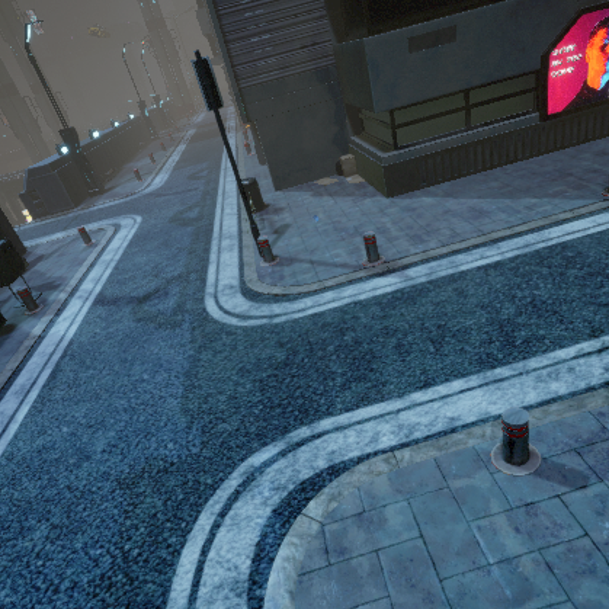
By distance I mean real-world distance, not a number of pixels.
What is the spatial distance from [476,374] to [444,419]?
0.86 m

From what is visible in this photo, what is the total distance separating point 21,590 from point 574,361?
6415mm

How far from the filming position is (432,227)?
9.95 meters

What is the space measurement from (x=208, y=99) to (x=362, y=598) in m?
9.10

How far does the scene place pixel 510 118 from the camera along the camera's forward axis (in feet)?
40.4

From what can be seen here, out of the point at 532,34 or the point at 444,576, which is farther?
the point at 532,34

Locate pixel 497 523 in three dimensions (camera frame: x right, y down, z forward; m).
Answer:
(1.66, 1.88, 3.67)

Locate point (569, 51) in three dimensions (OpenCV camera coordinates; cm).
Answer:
(638, -597, 1157)

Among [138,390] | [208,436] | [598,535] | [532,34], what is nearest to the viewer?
[598,535]

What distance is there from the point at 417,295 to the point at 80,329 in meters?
6.92

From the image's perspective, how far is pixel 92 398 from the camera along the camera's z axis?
24.1 feet

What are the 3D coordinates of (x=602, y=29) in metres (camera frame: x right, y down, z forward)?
(7.11, -6.42, 11.46)

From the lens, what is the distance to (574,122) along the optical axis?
1222 cm

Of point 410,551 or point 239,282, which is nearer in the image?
point 410,551

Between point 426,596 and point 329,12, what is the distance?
15105 millimetres

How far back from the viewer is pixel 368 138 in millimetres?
14706

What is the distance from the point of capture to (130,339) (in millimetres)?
8928

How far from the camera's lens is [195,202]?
17.8 meters

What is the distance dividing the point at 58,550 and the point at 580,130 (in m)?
14.2

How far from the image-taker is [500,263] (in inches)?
310

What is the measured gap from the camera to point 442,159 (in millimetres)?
12214

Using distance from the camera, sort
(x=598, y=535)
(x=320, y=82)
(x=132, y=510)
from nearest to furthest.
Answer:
(x=598, y=535)
(x=132, y=510)
(x=320, y=82)

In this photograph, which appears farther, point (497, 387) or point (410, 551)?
point (497, 387)
